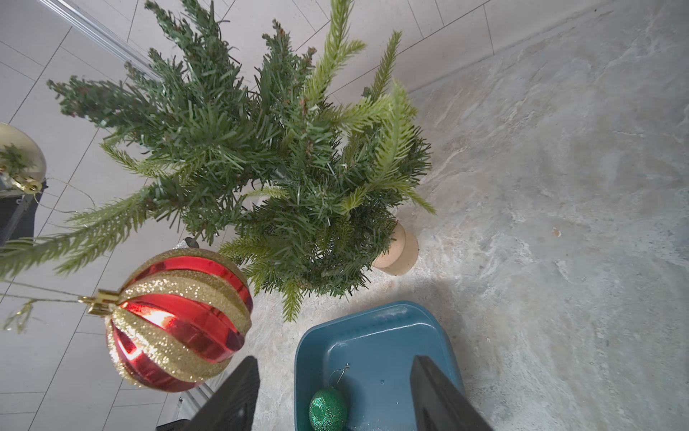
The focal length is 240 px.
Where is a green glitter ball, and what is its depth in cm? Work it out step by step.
Position in the image: (328, 407)
Endpoints: (309, 408), (346, 408)
Span in pixels = 346 - 309 = 37 px
Actual span ≈ 5.6 cm
Depth = focal length × actual span / span in pixels = 240 × 5.6 / 37 = 36.3 cm
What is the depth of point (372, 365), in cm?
38.0
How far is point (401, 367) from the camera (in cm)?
35.0
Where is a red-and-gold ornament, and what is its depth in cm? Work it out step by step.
Position in the image: (178, 320)
Endpoints: (147, 261), (211, 377)
Span in pixels = √((211 - 147)² + (377 - 261)²) = 132 px
Actual span ≈ 7.8 cm
Depth = focal length × actual span / span in pixels = 240 × 7.8 / 132 = 14.2 cm
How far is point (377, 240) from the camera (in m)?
0.23
